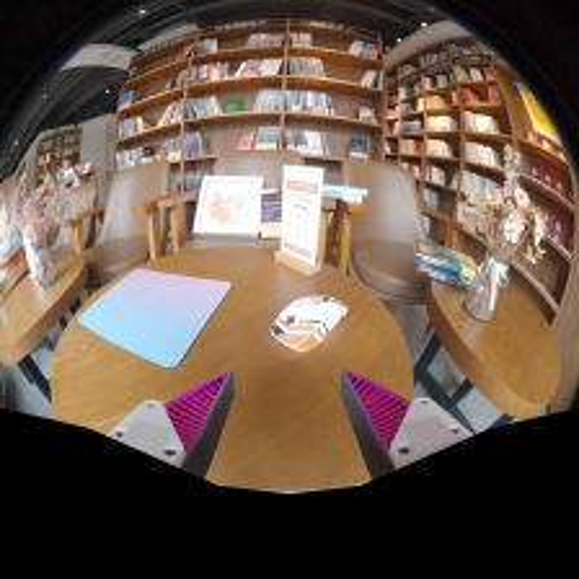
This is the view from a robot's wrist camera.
Please report the distance between the lens and the round wooden tabletop at (246, 389). Give it in cm.
22.9
What distance separates the point at (257, 438) from the point at (308, 350) (cm)?
13.5
